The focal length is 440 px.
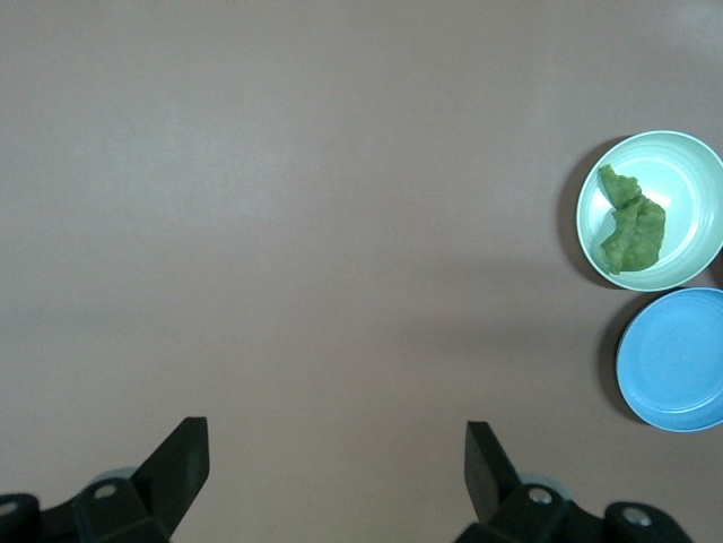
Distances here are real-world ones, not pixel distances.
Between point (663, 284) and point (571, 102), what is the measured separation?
0.260 m

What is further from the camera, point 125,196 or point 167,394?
point 167,394

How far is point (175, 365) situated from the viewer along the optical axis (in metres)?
0.580

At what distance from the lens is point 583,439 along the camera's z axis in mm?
607

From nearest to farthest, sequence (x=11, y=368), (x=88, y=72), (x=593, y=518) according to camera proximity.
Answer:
(x=593, y=518) < (x=88, y=72) < (x=11, y=368)

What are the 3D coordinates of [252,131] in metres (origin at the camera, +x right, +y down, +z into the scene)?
(-0.139, -0.179, 0.540)

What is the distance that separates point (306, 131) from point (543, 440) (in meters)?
0.523

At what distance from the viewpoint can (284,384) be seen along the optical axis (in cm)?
58.7

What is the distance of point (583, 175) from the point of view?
0.557 meters

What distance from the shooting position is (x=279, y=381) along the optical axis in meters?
0.586

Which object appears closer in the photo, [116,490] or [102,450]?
[116,490]

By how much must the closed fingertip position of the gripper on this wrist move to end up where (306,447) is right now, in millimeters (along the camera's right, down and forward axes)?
(-70, 172, 435)

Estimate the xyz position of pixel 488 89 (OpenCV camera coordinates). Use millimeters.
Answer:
(153, -230, 539)

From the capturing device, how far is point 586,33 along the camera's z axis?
0.532 meters

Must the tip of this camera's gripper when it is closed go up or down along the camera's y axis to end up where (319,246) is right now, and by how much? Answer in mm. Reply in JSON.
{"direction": "up", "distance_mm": 101}

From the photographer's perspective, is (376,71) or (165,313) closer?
(376,71)

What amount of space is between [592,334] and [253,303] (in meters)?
0.454

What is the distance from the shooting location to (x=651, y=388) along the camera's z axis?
0.590m

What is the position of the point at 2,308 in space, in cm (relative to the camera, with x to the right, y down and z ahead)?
(-47.0, 4.1, 56.4)

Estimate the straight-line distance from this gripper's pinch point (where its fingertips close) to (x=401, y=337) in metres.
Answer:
0.422

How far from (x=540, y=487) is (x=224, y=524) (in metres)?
0.633

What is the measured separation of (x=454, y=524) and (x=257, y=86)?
64.6cm

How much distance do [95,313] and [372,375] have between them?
0.372 metres

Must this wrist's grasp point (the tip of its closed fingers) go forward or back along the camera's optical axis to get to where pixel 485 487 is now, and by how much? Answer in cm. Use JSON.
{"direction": "back", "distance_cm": 4.1}

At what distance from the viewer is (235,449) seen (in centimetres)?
59.8

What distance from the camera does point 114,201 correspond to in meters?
0.548

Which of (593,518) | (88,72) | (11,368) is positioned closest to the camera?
(593,518)
